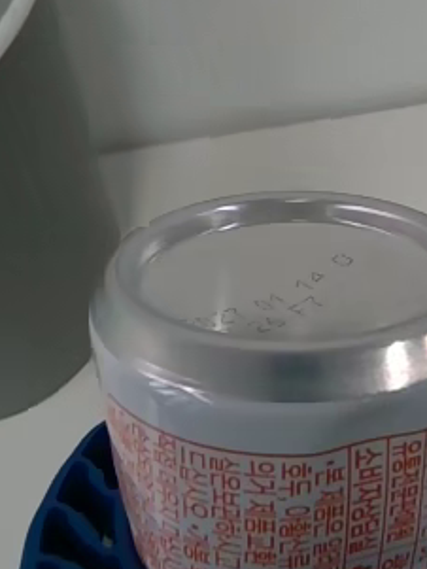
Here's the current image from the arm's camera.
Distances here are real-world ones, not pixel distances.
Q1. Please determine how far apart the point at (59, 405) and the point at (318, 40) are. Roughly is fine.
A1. 0.25 m.

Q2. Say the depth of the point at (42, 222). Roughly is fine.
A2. 0.31 m.

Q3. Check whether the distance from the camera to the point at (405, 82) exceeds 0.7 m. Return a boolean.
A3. False

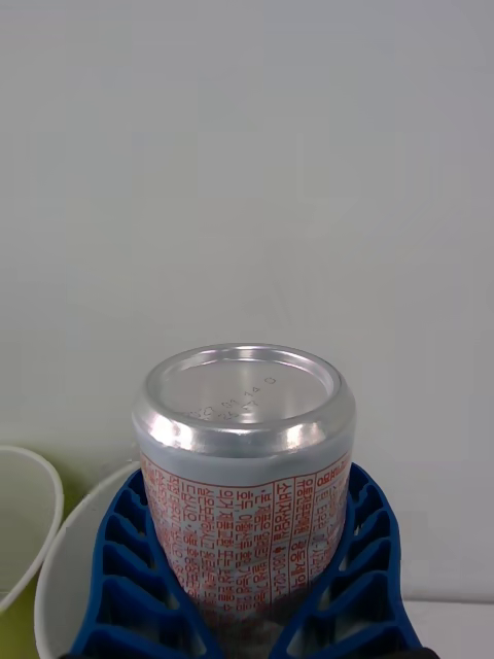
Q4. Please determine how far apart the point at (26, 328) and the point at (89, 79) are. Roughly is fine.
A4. 0.20 m.

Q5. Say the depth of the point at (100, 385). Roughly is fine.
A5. 0.36 m.

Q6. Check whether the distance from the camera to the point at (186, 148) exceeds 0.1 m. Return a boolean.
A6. True

